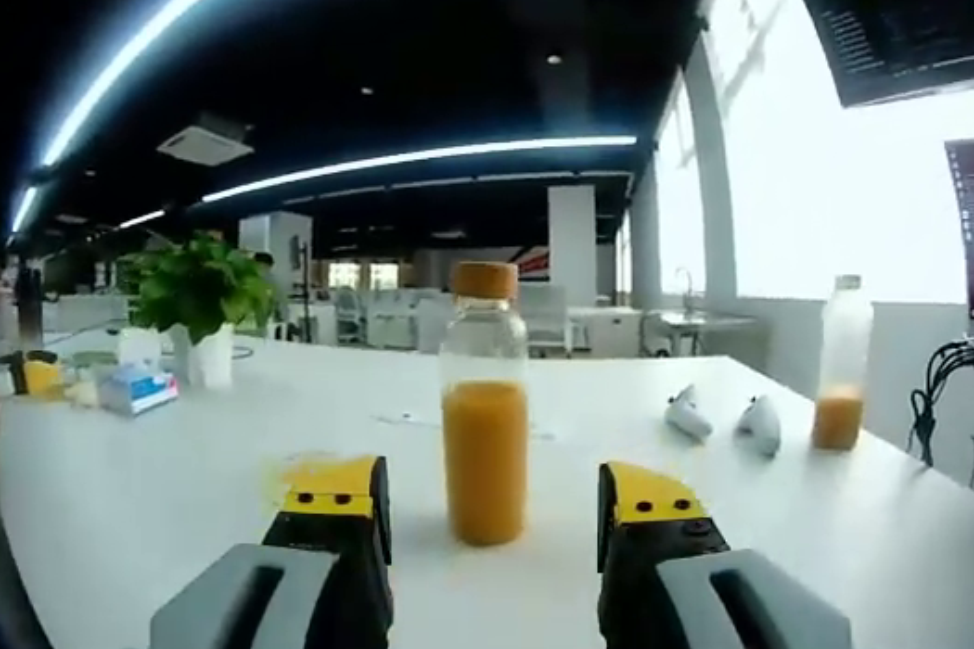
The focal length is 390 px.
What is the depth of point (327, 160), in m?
4.374
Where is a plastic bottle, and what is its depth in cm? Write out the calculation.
Pixel: (485, 345)
Edges: (443, 404), (526, 402)
Size in the image = sqrt((526 - 443)**2 + (404 - 402)**2) = 83 px
Actual size ~ 6.1 cm
Depth = focal length * actual size / size in the image = 390 * 6.1 / 83 = 28.7 cm
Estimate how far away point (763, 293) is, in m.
1.519
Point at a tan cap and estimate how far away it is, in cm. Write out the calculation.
Pixel: (477, 279)
Edges: (451, 280), (516, 280)
Size in the image = 516 - 451 = 65 px
Actual size ~ 4.7 cm
Depth = focal length * actual size / size in the image = 390 * 4.7 / 65 = 28.2 cm
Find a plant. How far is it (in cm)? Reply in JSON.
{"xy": [201, 284], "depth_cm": 57.2}
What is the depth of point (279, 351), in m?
1.125
